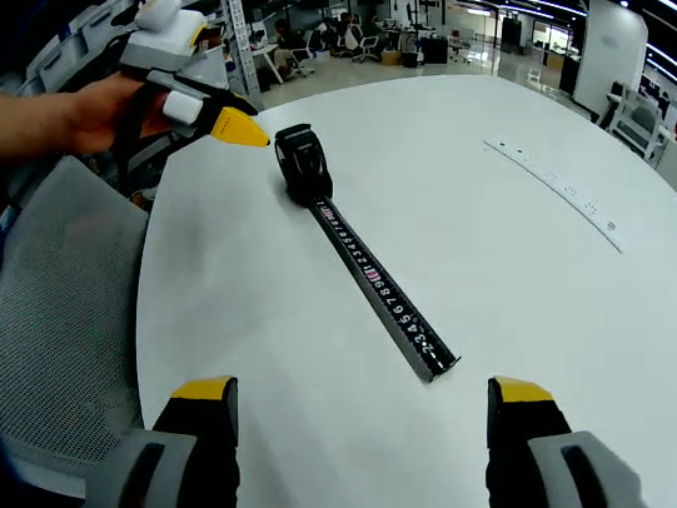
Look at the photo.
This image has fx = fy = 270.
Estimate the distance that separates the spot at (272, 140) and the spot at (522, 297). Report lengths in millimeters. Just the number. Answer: 471
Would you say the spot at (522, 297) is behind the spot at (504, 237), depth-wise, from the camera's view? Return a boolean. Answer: false
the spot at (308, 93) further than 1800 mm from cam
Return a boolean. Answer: true
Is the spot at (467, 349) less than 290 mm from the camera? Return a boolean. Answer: true
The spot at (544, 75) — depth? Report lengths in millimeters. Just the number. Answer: 3293
